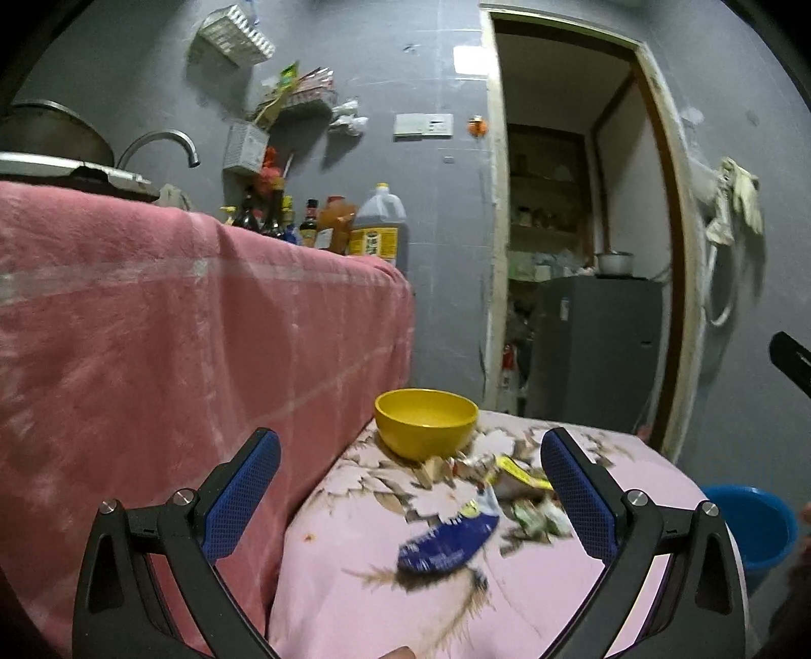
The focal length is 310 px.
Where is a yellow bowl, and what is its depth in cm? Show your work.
Position in the image: (412, 429)
Edge pixels: (377, 425), (474, 425)
Size in the image = 474 − 377 = 97 px
Physical size ≈ 11.7 cm
Depth = focal length × physical size / size in the image = 310 × 11.7 / 97 = 37.4 cm
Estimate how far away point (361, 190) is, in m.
0.818
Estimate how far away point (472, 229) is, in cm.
78.5
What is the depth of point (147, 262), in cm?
9.0
